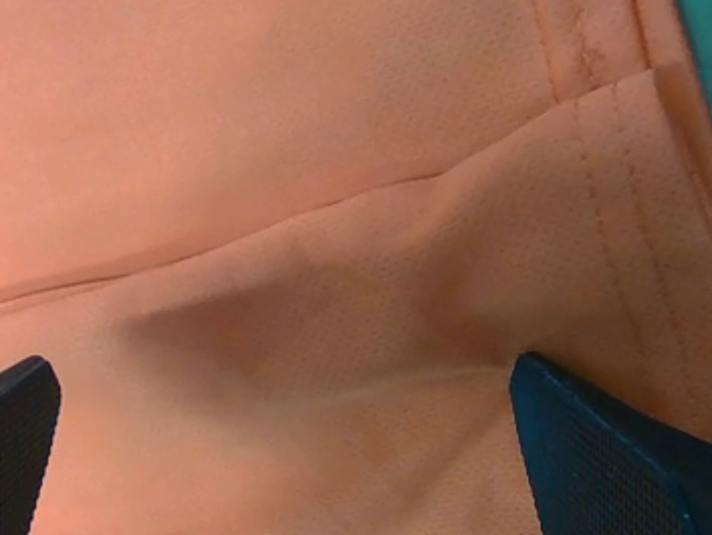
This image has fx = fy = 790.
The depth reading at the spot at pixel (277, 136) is 15.3cm.
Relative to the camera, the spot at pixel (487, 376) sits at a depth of 15.3cm.
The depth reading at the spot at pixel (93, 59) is 16.3cm.
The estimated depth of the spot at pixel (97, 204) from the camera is 17.3cm.
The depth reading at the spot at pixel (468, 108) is 13.9cm.
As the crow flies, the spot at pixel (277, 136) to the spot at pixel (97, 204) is 4.8cm.
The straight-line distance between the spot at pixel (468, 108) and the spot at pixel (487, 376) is 5.1cm.
